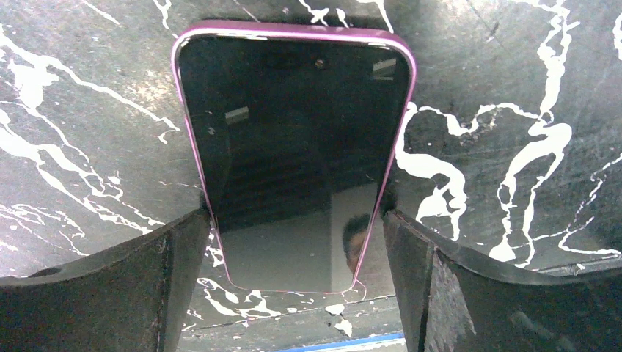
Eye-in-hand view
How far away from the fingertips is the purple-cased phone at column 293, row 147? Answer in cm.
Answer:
I'd put it at 4.6cm.
